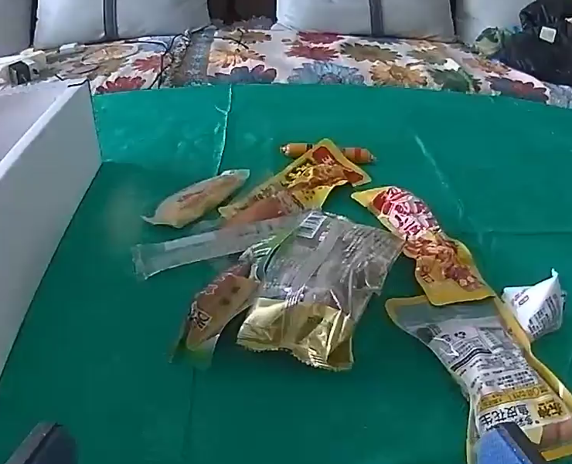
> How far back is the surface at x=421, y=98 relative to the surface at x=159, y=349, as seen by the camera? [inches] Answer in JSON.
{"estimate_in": 15.6}
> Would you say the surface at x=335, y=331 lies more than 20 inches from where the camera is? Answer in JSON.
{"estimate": false}
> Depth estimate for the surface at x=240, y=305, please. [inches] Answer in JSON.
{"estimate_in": 11.5}
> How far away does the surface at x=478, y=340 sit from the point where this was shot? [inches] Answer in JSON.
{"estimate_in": 11.1}
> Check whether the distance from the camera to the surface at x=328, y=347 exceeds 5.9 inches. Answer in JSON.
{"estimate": true}
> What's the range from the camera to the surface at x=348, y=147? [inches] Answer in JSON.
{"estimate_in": 21.3}
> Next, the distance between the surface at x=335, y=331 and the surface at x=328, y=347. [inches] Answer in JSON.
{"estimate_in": 0.4}
